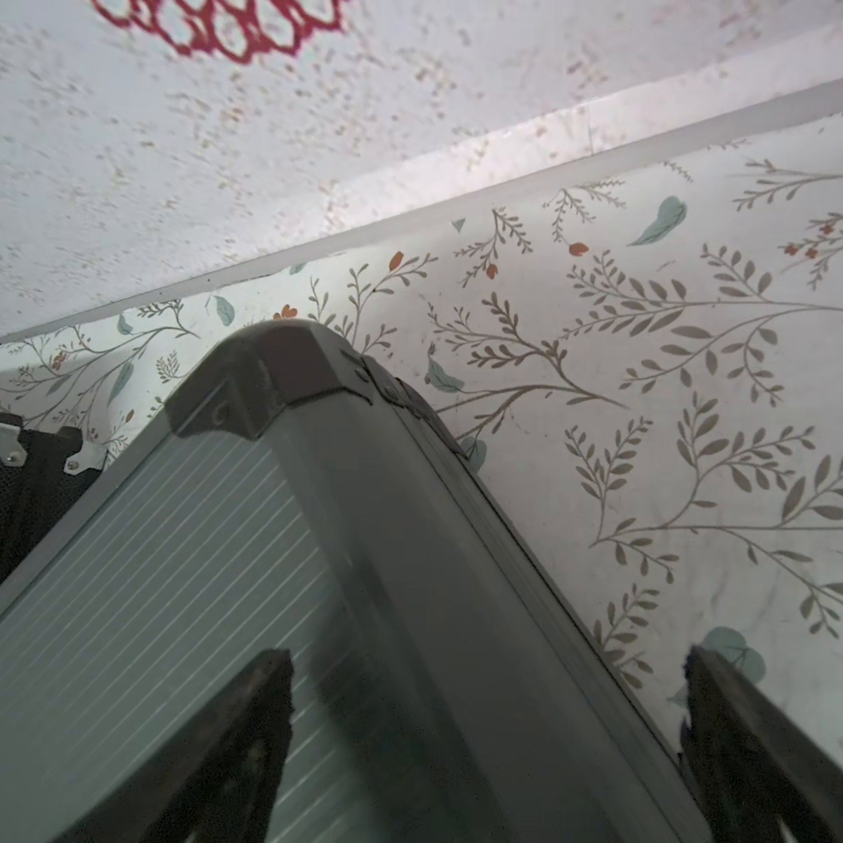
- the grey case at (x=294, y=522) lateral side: Left.
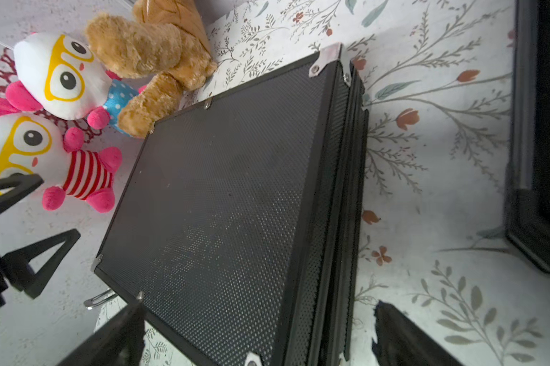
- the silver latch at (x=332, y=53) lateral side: Right.
